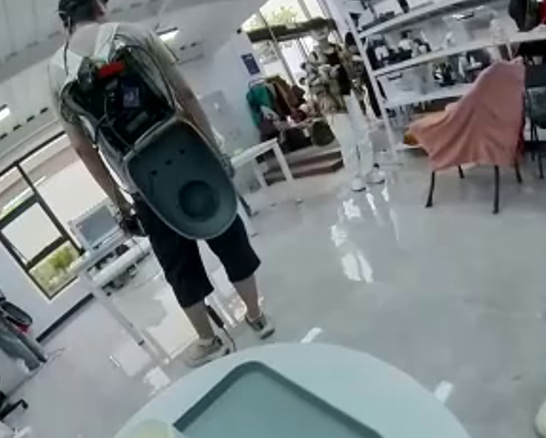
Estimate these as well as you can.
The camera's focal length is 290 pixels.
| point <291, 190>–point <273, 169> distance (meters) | 0.81 |
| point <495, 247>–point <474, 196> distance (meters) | 0.69 |
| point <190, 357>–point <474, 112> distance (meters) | 2.13 |
